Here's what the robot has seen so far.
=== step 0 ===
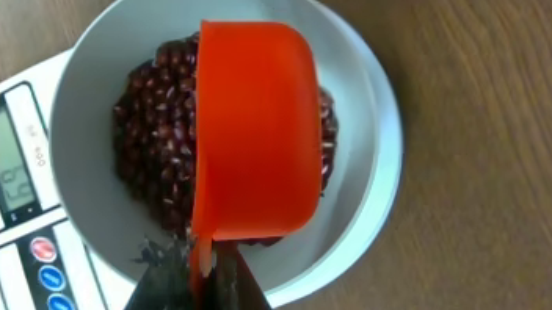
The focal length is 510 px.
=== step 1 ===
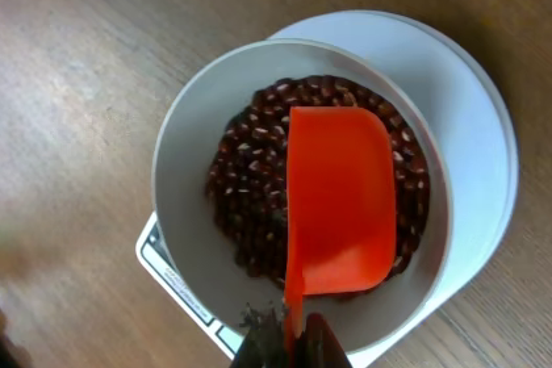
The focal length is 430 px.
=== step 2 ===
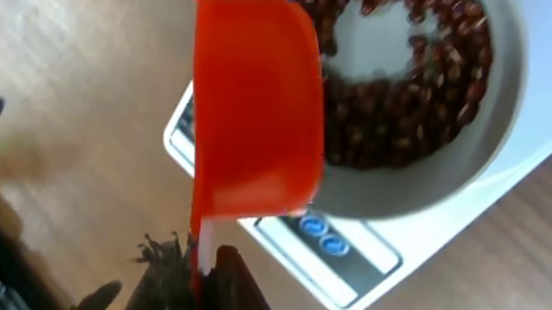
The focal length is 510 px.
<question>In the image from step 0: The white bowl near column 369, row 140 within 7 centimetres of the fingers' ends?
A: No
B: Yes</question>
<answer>A</answer>
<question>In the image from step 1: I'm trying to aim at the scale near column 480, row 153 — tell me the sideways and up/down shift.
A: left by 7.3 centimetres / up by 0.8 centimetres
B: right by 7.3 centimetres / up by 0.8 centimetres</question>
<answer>B</answer>
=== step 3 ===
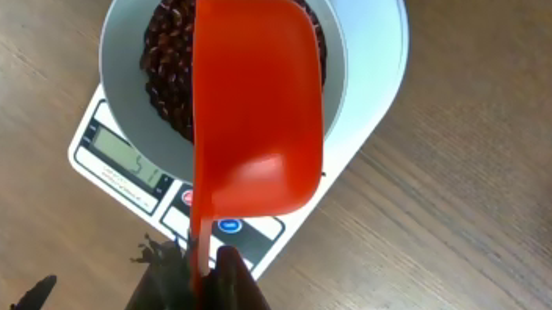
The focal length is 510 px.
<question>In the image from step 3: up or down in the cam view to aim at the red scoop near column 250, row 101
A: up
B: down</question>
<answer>A</answer>
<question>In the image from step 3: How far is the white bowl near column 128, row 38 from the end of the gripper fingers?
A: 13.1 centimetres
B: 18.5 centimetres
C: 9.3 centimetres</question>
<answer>B</answer>
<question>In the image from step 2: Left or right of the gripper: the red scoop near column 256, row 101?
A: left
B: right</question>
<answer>B</answer>
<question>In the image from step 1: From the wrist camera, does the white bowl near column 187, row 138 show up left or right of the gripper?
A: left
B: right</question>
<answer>A</answer>
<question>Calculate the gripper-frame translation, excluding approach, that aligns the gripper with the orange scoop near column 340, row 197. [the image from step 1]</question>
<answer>right by 1.1 centimetres / up by 2.0 centimetres</answer>
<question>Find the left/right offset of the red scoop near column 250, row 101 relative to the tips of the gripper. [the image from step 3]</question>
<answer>right by 0.9 centimetres</answer>
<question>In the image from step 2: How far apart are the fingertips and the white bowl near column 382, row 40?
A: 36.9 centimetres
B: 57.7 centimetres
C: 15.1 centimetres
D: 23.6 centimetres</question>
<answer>C</answer>
